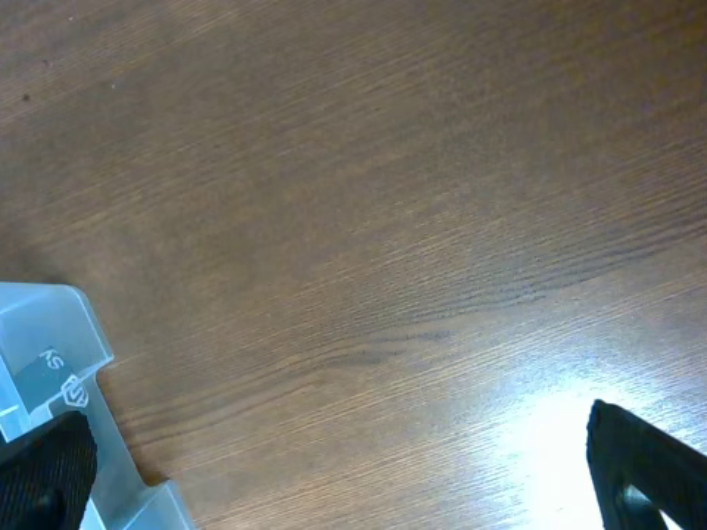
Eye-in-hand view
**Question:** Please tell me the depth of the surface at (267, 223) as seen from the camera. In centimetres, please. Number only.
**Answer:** 35.3

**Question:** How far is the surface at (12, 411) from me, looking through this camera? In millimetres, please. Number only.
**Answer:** 219

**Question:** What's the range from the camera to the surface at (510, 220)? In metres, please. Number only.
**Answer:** 0.355

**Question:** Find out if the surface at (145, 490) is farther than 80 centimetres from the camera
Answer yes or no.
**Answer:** No

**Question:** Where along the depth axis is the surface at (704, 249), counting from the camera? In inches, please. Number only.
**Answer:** 14.1

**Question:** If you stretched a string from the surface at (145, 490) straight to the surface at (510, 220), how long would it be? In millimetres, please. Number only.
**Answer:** 339

